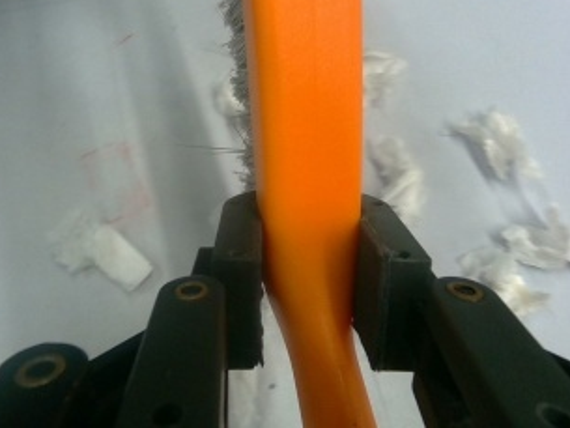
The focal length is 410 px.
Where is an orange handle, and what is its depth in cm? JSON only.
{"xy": [301, 14], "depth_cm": 7.9}
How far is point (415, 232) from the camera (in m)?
0.22
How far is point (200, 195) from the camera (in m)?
0.22
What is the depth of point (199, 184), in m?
0.22
